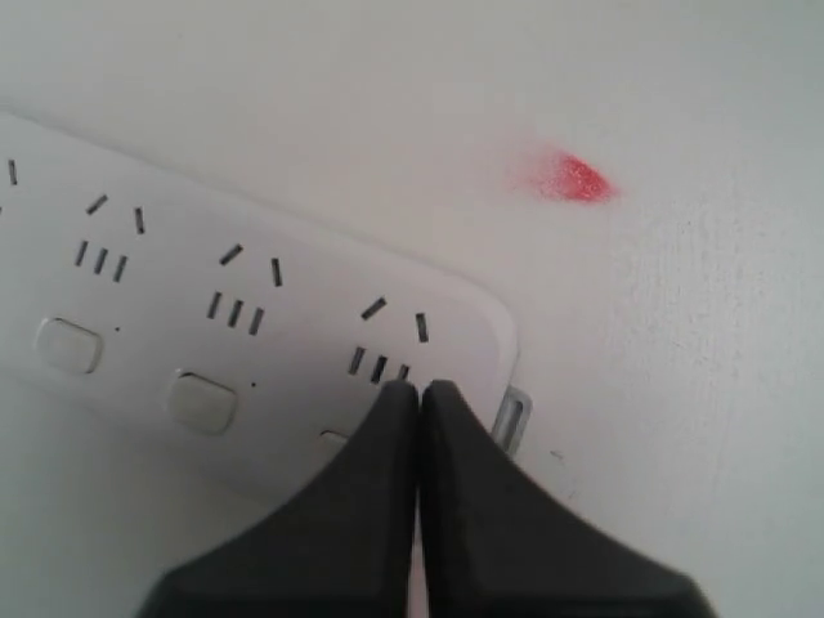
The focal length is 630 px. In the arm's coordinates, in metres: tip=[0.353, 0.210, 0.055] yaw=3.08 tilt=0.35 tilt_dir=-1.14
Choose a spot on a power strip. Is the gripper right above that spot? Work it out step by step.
Power strip: at (156, 289)
Going straight down, the gripper lands at: (450, 388)
Gap right in the picture ≈ -0.081 m
Gap up in the picture ≈ 0.028 m
Picture right, in the arm's axes = (cos(yaw), sin(yaw)) = (cos(3.08), sin(3.08)) = (-0.998, 0.062)
Picture up, in the arm's axes = (-sin(yaw), cos(yaw)) = (-0.062, -0.998)
Move = gap right * picture right + gap up * picture up = -0.081 * (-0.998, 0.062) + 0.028 * (-0.062, -0.998) = (0.079, -0.033) m
Goal = tip + move = (0.353, 0.210) + (0.079, -0.033) = (0.432, 0.177) m
Distance to move = sqrt(0.079^2 + (-0.033)^2) = 0.086 m
Lined up (within 0.02 m)? 0.086 >= 0.02, so no
